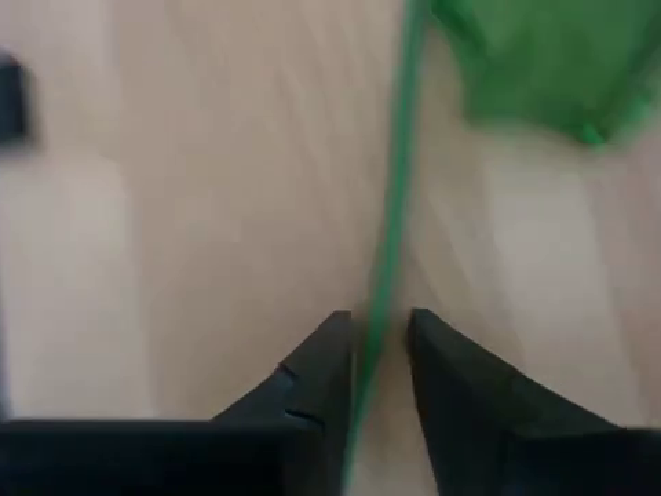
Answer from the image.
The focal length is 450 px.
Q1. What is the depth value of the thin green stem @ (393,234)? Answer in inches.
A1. 4.0 in

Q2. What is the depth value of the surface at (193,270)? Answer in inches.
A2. 4.2 in

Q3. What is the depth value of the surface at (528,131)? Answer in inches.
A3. 3.9 in

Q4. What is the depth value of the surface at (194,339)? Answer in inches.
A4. 4.2 in

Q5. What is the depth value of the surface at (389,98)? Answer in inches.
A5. 4.1 in

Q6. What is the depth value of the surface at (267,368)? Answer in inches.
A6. 4.1 in

